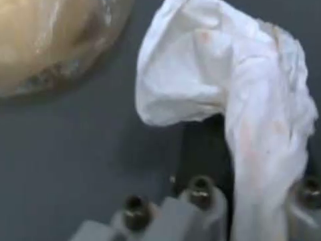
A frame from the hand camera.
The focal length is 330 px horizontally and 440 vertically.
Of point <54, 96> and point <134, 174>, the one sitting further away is point <54, 96>.
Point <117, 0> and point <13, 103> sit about 2.3 inches from each other.
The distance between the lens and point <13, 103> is 5.4 inches.
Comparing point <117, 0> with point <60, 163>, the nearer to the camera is point <60, 163>.
